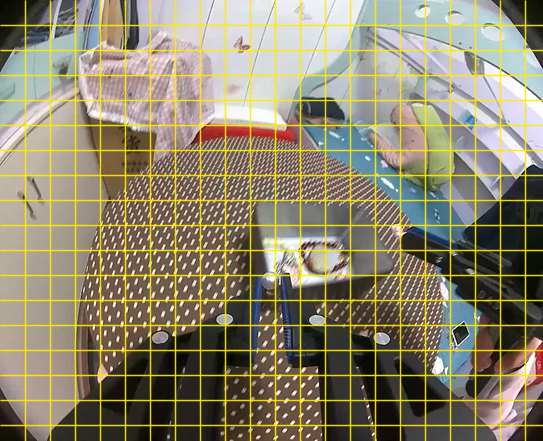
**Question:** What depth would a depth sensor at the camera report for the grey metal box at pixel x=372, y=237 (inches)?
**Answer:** Somewhere near 9.4 inches.

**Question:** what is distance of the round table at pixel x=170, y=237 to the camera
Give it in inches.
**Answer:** I'd say 9.4 inches.

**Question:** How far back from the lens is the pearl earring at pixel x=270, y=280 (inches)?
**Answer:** Estimated at 4.9 inches.

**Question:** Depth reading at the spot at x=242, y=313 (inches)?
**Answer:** It's 3.5 inches away.

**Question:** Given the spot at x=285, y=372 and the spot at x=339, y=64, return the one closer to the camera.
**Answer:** The spot at x=285, y=372 is nearer the lens.

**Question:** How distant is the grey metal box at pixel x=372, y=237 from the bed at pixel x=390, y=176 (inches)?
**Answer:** Best guess: 47.7 inches.

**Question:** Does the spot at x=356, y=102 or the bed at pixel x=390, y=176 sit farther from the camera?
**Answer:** The spot at x=356, y=102 is deeper.

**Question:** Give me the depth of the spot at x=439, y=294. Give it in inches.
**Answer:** 11.1 inches from the camera.

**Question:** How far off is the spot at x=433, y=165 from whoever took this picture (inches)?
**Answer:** 43.6 inches from the camera.

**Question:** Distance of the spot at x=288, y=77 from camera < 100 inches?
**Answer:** yes

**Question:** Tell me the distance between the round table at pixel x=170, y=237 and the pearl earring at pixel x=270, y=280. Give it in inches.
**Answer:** It comes to 6.7 inches.

